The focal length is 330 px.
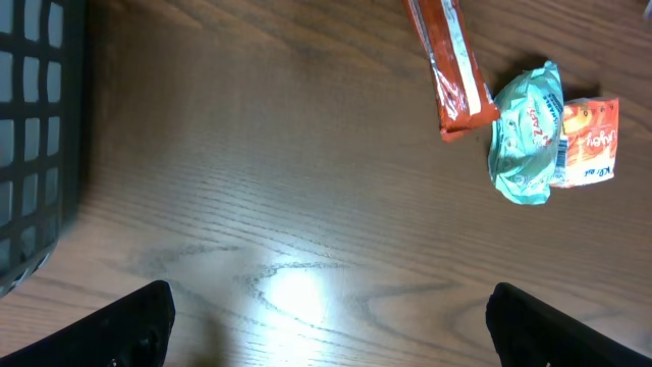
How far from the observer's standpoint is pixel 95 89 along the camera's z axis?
10.77 inches

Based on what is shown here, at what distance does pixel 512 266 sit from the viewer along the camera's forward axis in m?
0.342

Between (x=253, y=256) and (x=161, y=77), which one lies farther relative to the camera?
(x=253, y=256)

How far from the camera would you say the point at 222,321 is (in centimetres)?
33.1

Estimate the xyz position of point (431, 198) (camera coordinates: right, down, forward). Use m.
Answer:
(0.100, 0.013, 0.318)

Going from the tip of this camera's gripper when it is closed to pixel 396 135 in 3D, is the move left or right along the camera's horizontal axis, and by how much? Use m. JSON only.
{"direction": "right", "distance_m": 0.064}

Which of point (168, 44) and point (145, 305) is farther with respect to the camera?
point (168, 44)

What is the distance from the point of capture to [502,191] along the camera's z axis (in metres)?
0.303

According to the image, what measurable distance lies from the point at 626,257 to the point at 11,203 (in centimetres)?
53.2

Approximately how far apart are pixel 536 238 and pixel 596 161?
0.092m

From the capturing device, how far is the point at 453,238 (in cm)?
32.9

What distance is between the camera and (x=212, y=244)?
31.2cm

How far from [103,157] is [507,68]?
1.209ft

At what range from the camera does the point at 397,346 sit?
351mm

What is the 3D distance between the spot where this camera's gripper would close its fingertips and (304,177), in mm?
214

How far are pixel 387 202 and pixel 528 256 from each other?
16.3 cm

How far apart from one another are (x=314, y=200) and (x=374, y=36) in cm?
15.4

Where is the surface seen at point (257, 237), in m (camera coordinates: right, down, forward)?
(-0.067, 0.050, 0.314)

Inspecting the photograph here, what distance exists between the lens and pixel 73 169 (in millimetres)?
274

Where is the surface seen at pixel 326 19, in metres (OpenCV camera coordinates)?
(-0.001, -0.138, 0.276)

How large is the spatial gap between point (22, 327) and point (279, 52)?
35.7 cm

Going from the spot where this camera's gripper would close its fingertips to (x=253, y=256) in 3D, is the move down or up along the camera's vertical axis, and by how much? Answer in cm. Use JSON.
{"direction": "down", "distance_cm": 3.6}

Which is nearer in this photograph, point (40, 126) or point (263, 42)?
point (40, 126)

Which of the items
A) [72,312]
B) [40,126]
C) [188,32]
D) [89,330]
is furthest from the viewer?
[72,312]

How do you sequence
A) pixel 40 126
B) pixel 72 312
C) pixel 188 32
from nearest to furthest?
pixel 40 126 → pixel 188 32 → pixel 72 312

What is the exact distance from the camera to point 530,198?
299 millimetres

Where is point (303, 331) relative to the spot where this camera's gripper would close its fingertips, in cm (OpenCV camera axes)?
(-2.5, 11.8, 24.4)
